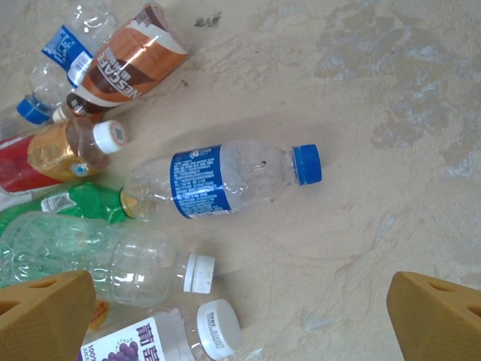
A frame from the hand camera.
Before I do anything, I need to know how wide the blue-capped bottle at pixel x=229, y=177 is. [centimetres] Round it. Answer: 5 centimetres, roughly.
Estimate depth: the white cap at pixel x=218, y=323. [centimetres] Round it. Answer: Estimated at 21 centimetres.
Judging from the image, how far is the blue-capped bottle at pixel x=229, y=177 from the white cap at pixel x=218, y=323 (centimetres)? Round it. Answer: That's roughly 11 centimetres.
